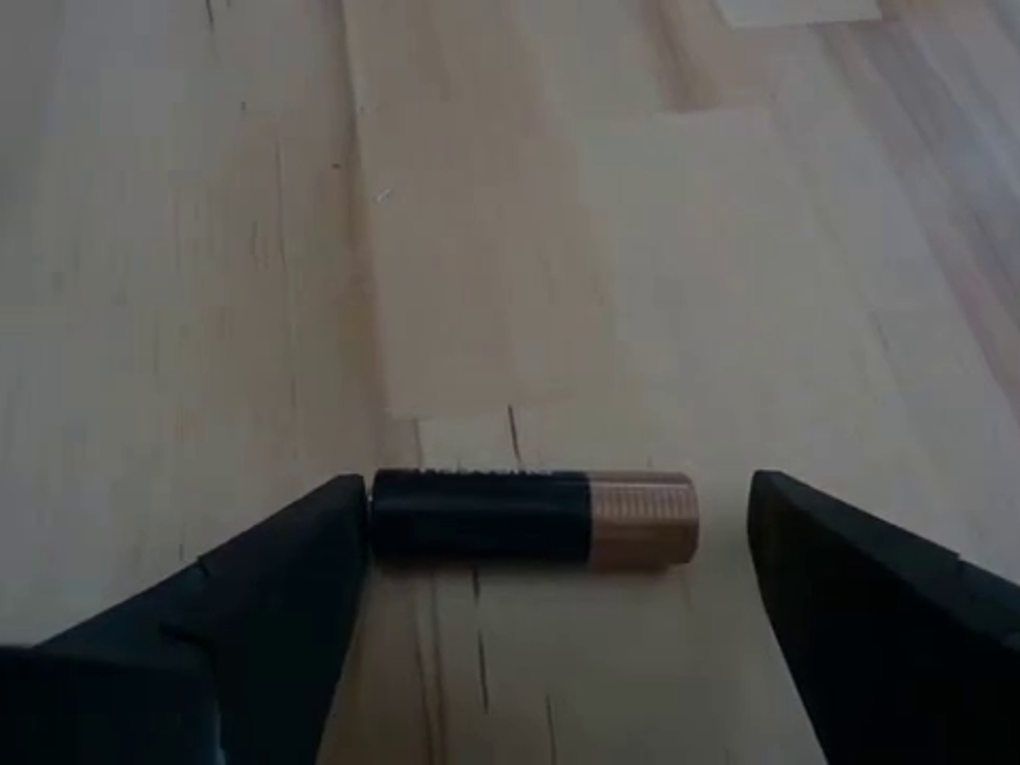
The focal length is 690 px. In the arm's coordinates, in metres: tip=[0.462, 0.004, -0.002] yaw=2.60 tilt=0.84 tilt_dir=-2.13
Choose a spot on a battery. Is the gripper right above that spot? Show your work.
Battery: pixel (593, 519)
Where the gripper would land: (546, 502)
Error right in the image ≈ 0.007 m
Error up in the image ≈ -0.004 m
Image right, in the arm's axes = (cos(yaw), sin(yaw)) = (cos(2.60), sin(2.60)) = (-0.857, 0.516)
Image up, in the arm's axes = (-sin(yaw), cos(yaw)) = (-0.516, -0.857)
Move = error right * image right + error up * image up = 0.007 * (-0.857, 0.516) + (-0.004) * (-0.516, -0.857) = (-0.004, 0.007) m
New position = tip + move = (0.462, 0.004) + (-0.004, 0.007) = (0.458, 0.011) m
Distance to move = sqrt((-0.004)^2 + 0.007^2) = 0.008 m
Lined up (within 0.02 m)? 0.008 < 0.02, so yes
